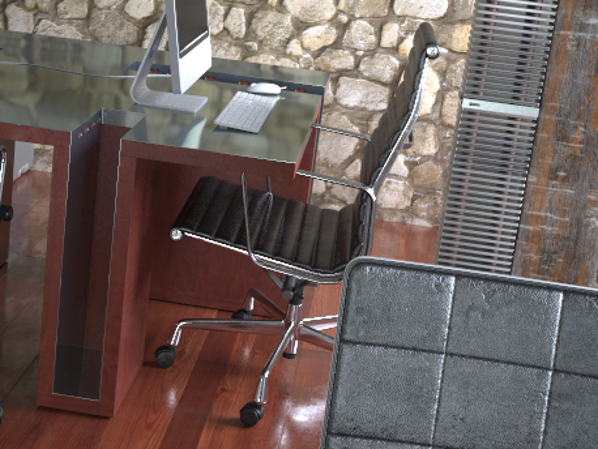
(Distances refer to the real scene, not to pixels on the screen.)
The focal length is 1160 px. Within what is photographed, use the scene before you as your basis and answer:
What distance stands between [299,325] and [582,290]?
179 centimetres

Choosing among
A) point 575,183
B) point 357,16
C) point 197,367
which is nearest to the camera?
point 575,183

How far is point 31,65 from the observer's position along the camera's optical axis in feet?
11.3

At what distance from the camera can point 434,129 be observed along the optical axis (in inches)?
189

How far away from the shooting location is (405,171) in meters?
4.84

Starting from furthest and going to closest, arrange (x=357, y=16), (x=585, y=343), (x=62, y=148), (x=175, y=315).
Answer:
(x=357, y=16)
(x=175, y=315)
(x=62, y=148)
(x=585, y=343)

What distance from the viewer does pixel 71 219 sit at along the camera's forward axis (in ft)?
9.38

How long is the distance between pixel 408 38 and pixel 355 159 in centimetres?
55

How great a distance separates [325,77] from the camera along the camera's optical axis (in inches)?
151

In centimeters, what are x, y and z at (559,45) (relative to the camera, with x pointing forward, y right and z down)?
(172, 39, -27)

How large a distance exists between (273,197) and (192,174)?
333 millimetres

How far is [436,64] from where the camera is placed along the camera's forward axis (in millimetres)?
4707

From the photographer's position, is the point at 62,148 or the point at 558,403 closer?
the point at 558,403

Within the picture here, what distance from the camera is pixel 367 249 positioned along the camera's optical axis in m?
2.90

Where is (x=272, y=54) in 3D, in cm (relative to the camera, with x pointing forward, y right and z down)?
(475, -11, -70)

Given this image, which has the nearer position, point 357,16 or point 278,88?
point 278,88

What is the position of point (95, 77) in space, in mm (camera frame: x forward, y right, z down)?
(3387, -602, -435)

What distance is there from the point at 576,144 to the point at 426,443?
53 cm

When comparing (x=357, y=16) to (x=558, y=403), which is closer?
(x=558, y=403)

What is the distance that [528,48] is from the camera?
5.67 feet

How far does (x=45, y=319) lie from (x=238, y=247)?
1.70ft

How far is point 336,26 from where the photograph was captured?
15.4 feet

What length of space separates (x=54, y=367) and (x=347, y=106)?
2.22 m
